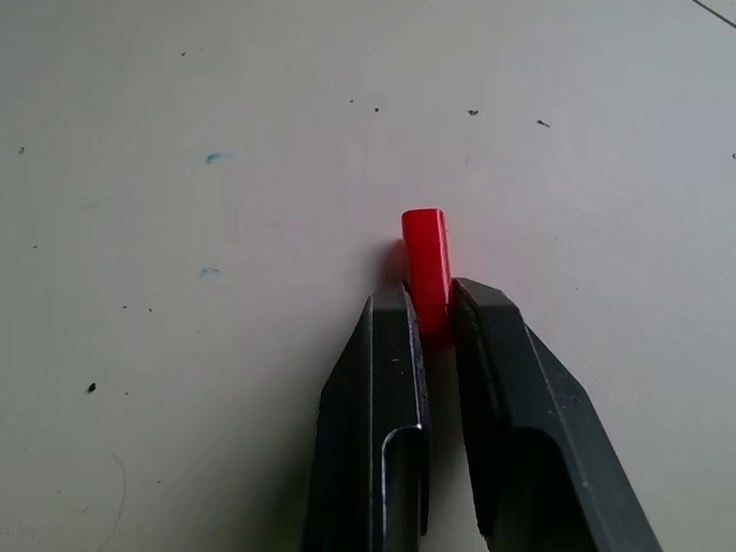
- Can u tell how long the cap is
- 31 millimeters
